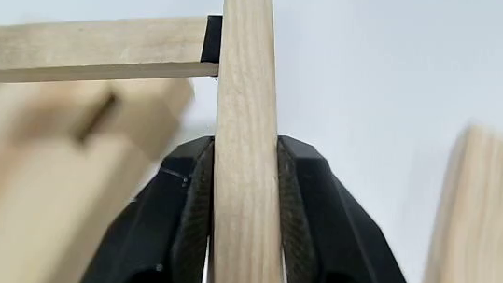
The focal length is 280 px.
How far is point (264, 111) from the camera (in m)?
0.09
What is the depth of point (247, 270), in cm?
7.6
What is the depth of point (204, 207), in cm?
7.6
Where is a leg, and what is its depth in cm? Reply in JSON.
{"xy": [246, 23], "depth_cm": 10.9}
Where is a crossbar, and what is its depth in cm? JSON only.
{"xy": [80, 49], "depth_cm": 11.8}
